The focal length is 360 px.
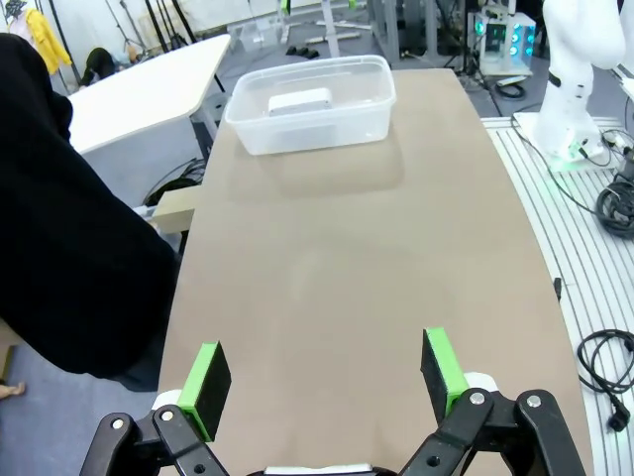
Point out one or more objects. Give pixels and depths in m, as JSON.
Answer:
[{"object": "tub", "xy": [357, 123], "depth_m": 0.644}, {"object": "clock", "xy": [299, 99], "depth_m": 0.701}]

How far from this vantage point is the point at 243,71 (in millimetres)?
2927

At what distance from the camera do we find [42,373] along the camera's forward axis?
1.533m

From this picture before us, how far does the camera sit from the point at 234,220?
0.633m

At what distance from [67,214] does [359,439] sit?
54.3cm

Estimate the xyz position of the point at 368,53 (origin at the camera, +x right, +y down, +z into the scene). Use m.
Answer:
(0.408, -1.626, 2.763)

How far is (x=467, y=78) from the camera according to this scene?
2.245 m

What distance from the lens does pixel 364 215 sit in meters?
0.592

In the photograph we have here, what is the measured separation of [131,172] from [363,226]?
2371 millimetres

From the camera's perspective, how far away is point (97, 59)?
3.378 meters

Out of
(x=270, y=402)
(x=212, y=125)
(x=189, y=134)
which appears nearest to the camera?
(x=270, y=402)

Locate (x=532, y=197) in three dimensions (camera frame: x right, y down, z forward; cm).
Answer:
(48.1, -10.4, 71.5)

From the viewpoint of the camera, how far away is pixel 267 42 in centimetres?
325.3

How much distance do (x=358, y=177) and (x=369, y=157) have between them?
56 mm

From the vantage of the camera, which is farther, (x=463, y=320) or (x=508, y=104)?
(x=508, y=104)

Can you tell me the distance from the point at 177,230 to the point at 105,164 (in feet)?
4.721

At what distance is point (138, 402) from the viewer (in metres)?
1.403

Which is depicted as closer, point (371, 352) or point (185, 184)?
point (371, 352)
